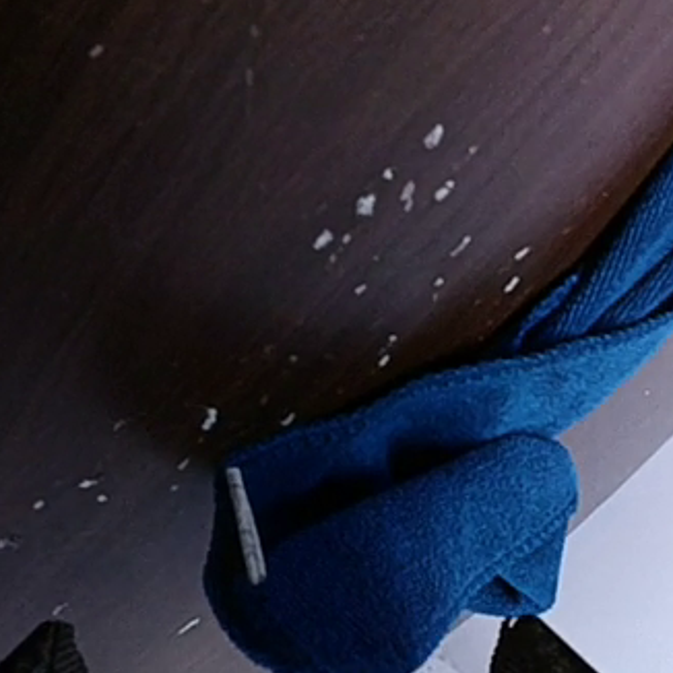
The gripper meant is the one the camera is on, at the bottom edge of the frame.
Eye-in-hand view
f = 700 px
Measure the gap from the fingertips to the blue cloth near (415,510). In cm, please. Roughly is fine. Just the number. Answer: 5
